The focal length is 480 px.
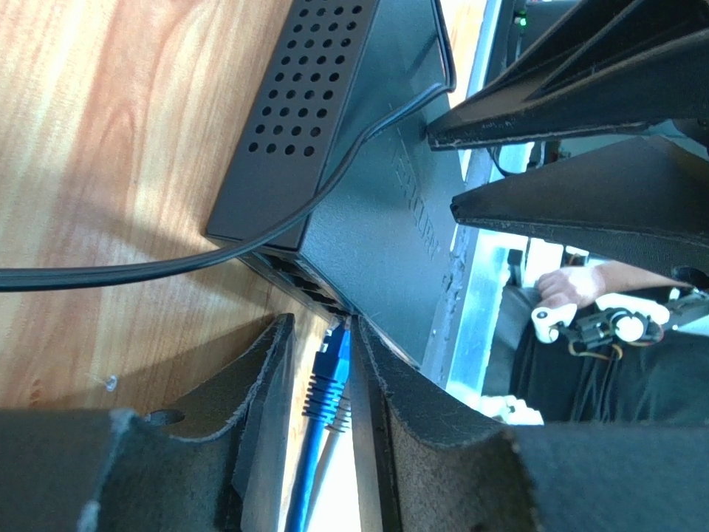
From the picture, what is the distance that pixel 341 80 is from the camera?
11.3 cm

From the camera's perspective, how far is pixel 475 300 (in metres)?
0.55

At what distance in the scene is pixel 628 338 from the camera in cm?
86.5

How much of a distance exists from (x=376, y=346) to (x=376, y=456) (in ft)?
0.12

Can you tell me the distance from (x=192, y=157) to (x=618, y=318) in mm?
928

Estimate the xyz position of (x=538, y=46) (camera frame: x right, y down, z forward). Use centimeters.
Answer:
(5.9, -7.0, 15.7)

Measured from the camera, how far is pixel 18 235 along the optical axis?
6.9 centimetres

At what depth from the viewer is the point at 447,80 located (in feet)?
0.57

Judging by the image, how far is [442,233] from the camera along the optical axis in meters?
0.22

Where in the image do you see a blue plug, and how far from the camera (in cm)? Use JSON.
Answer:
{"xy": [328, 372], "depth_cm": 15.4}

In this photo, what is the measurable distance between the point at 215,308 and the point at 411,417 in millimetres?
62

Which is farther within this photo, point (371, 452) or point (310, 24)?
point (310, 24)

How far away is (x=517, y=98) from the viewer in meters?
0.15

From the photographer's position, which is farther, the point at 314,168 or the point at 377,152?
the point at 377,152

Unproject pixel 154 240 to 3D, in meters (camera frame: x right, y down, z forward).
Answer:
(-0.041, -0.005, 0.095)

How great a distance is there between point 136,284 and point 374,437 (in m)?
0.05

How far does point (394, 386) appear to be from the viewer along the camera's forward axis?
3.57 inches

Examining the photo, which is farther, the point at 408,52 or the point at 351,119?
the point at 408,52

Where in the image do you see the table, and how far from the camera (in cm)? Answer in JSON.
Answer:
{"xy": [62, 340], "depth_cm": 7.9}
